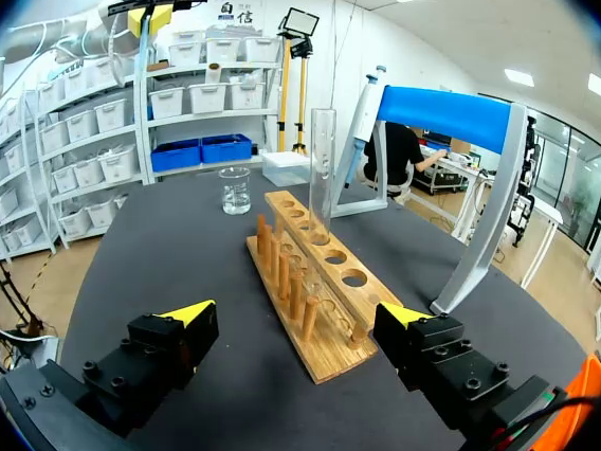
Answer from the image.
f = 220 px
- farther object (the surface at (159, 150) | the pipette at (364, 111)): The surface at (159, 150).
- sensor-to-surface at (190, 160) distance: 1.6 m.
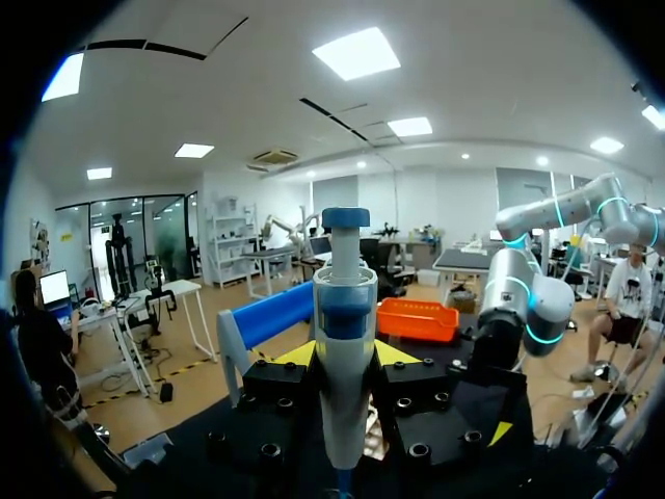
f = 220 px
- farther object (the surface at (264, 233) | the evenly lit pipette at (345, 313)): The surface at (264, 233).
- sensor-to-surface at (306, 218) distance: 3.5 m.
